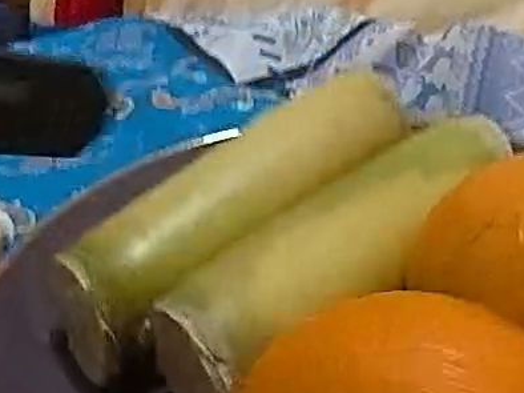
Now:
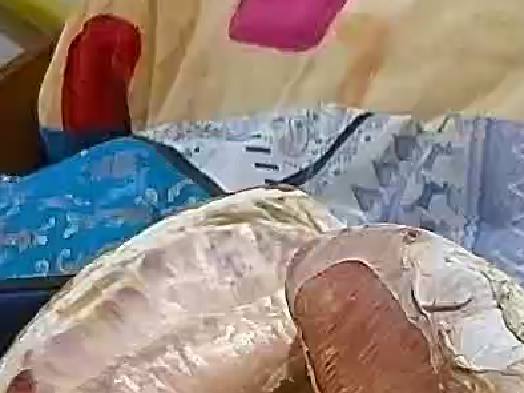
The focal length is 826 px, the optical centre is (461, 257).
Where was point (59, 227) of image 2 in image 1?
hidden
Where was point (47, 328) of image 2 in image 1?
moved
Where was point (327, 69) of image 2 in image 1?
out of view
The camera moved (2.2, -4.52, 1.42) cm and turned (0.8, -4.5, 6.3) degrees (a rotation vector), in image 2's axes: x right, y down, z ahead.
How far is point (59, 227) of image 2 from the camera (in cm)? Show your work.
In image 1: hidden, so can't triangulate
Depth ≈ 30.6 cm
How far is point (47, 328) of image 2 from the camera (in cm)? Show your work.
In image 1: it moved, so can't triangulate
Depth ≈ 14.8 cm
